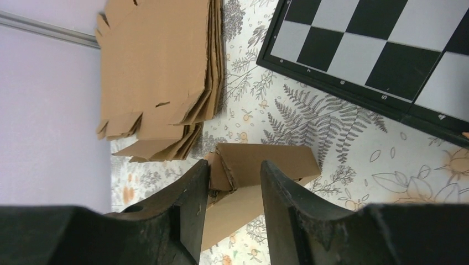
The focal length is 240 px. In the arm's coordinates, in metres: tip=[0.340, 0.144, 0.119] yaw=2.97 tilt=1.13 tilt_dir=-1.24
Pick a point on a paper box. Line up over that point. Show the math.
Paper box: at (243, 198)
Where the gripper would land: (235, 164)
Error right in the image ≈ -0.008 m, ignoring height (the point only appears right of the landing spot because of the viewpoint)
Error up in the image ≈ -0.025 m
Image right, in the arm's axes = (cos(yaw), sin(yaw)) = (cos(2.97), sin(2.97)) = (-0.985, 0.171)
Image up, in the arm's axes = (-sin(yaw), cos(yaw)) = (-0.171, -0.985)
Move = error right · image right + error up · image up = -0.008 · (-0.985, 0.171) + (-0.025) · (-0.171, -0.985) = (0.012, 0.023) m
New position = tip + move = (0.340, 0.144) + (0.012, 0.023) = (0.352, 0.167) m
Length of the move = √(0.012² + 0.023²) = 0.026 m
Lined up before moving (within 0.02 m)? 0.026 ≥ 0.02, so no
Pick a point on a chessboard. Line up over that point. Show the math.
Chessboard: at (378, 52)
Where the gripper would land: (235, 164)
Error right in the image ≈ 0.056 m
Error up in the image ≈ 0.083 m
Image right, in the arm's axes = (cos(yaw), sin(yaw)) = (cos(2.97), sin(2.97)) = (-0.985, 0.171)
Image up, in the arm's axes = (-sin(yaw), cos(yaw)) = (-0.171, -0.985)
Move = error right · image right + error up · image up = 0.056 · (-0.985, 0.171) + 0.083 · (-0.171, -0.985) = (-0.069, -0.072) m
New position = tip + move = (0.340, 0.144) + (-0.069, -0.072) = (0.271, 0.072) m
Length of the move = √((-0.069)² + (-0.072)²) = 0.100 m
Lined up before moving (within 0.02 m)? 0.100 ≥ 0.02, so no
